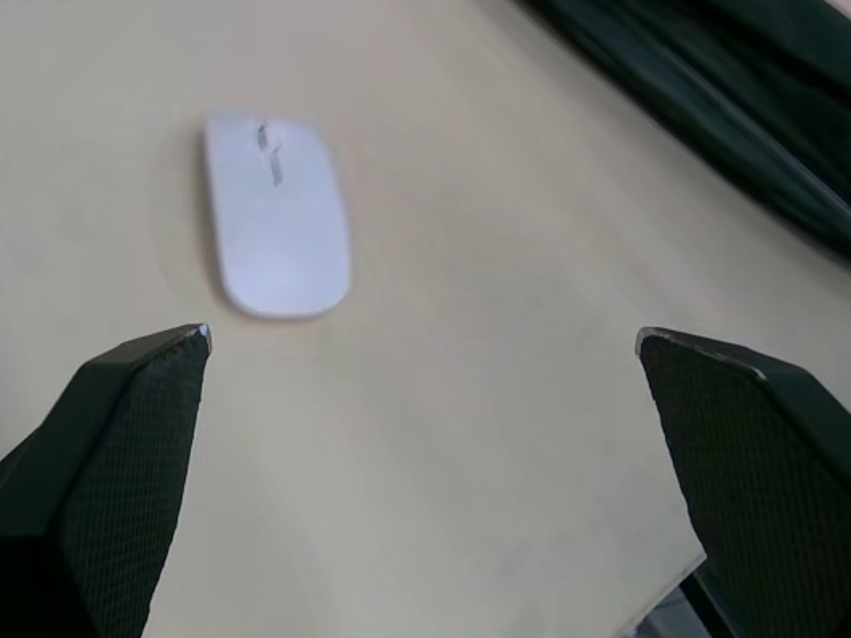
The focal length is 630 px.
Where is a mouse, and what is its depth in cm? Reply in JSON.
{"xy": [276, 215], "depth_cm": 27.2}
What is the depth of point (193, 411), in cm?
9.6
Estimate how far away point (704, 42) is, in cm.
42.8
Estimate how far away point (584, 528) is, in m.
0.228
